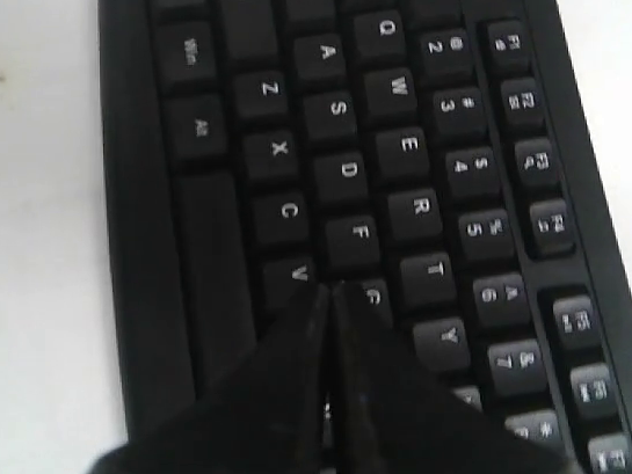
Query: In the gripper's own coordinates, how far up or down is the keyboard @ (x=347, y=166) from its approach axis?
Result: Up: 2.4 centimetres.
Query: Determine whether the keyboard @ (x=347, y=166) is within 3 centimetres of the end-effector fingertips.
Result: No.
